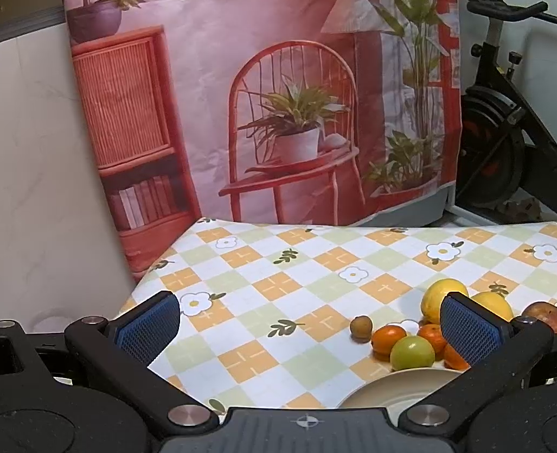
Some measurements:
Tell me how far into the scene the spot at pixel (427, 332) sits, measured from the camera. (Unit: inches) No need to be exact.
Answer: 17 in.
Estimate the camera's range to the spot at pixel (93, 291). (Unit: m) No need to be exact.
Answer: 1.28 m.
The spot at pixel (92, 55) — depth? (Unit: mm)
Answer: 764 mm.
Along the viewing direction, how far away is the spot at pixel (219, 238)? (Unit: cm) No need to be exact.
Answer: 76 cm.
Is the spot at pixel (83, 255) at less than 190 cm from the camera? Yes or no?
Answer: Yes.
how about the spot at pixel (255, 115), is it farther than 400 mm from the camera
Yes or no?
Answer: Yes.
